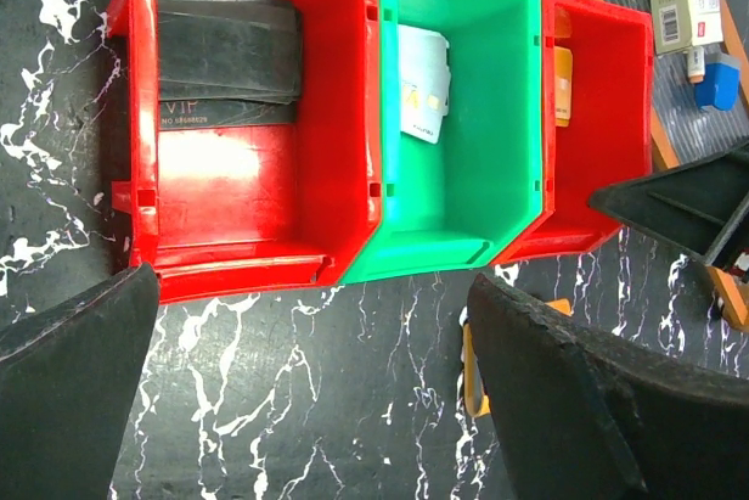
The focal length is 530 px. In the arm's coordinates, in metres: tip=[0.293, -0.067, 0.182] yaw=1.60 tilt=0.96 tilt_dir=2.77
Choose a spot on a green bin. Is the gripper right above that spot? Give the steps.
Green bin: pixel (460, 192)
Spot straight below the gripper: (167, 238)
Gap right in the picture ≈ 0.199 m
Gap up in the picture ≈ 0.027 m
Picture right, in the arm's axes = (cos(yaw), sin(yaw)) = (cos(1.60), sin(1.60)) = (-0.029, 1.000)
Picture up, in the arm's axes = (-sin(yaw), cos(yaw)) = (-1.000, -0.029)
Move = gap right × picture right + gap up × picture up = 0.199 × (-0.029, 1.000) + 0.027 × (-1.000, -0.029) = (-0.033, 0.198) m
Goal = tip + move = (0.293, -0.067) + (-0.033, 0.198) = (0.260, 0.131) m
Distance to move = √((-0.033)² + 0.198²) = 0.201 m
Lined up (within 0.02 m)? 0.201 ≥ 0.02, so no
